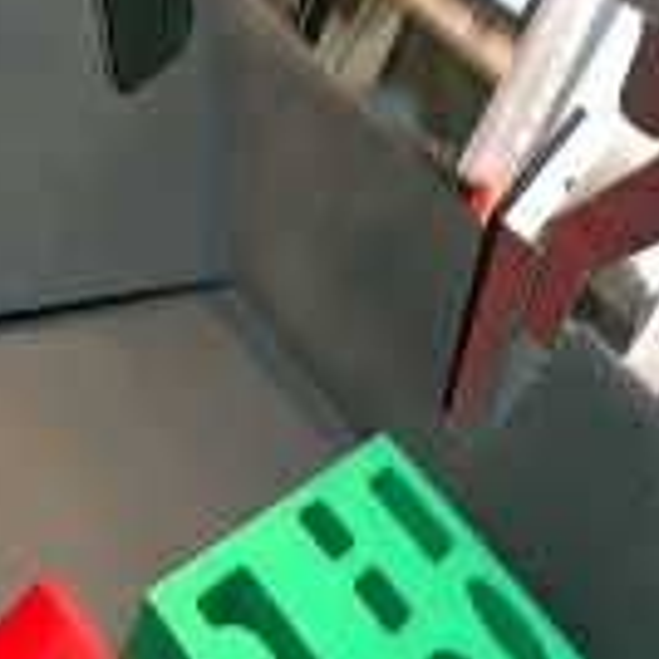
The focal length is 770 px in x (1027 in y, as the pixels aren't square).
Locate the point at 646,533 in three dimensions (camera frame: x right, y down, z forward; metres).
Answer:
(0.204, 0.099, 0.511)

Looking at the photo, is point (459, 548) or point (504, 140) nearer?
point (459, 548)

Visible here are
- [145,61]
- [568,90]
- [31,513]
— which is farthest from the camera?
[568,90]

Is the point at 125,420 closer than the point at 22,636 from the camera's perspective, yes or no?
No

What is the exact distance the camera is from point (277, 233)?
61.7cm

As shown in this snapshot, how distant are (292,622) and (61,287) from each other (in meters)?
0.236

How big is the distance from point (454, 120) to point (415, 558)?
2.166 m

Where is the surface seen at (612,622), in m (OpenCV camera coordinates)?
(0.184, 0.144, 0.514)

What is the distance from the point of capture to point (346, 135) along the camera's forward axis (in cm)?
59.8

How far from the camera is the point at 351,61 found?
2.554 m

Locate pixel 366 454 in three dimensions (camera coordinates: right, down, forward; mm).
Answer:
(22, 58, 472)

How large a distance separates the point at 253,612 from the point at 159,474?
0.111 metres

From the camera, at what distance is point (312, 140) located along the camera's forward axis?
0.608 metres

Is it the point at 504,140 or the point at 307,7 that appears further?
the point at 307,7

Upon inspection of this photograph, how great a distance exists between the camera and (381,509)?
442 millimetres

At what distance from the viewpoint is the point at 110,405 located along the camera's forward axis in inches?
17.61

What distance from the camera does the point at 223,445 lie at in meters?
0.484

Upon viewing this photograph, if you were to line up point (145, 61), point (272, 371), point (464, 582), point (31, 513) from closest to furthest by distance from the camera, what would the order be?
point (145, 61)
point (31, 513)
point (464, 582)
point (272, 371)

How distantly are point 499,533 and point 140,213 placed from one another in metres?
0.305

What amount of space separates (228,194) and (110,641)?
351mm

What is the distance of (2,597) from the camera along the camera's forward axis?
324 millimetres

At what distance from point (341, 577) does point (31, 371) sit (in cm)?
19.7

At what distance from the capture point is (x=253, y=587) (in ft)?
1.143
